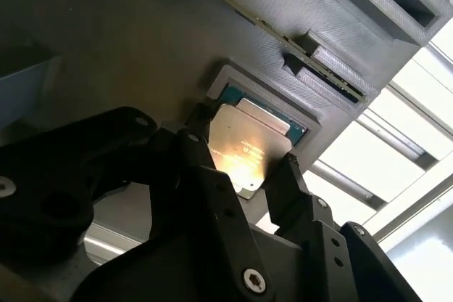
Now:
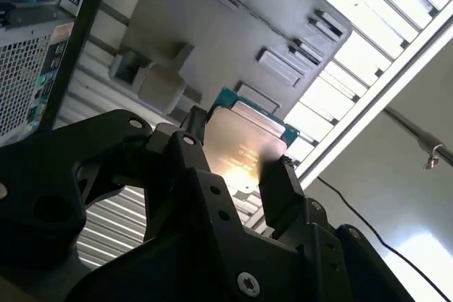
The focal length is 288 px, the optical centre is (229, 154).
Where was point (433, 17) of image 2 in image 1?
out of view
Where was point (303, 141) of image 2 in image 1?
hidden
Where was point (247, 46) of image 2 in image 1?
[182, 56]
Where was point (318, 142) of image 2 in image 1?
hidden
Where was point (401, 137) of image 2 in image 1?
hidden
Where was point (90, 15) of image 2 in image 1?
out of view
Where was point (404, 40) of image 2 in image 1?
out of view
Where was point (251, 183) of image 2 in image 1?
moved
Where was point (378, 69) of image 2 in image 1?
out of view
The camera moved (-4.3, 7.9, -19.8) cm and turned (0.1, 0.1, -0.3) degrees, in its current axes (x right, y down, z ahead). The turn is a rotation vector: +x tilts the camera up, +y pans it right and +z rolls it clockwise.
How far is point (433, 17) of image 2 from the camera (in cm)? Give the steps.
Same point in image 1: out of view, so can't triangulate
Estimated depth ≈ 32.4 cm
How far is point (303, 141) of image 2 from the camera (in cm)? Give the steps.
Same point in image 1: hidden, so can't triangulate
Estimated depth ≈ 40.6 cm
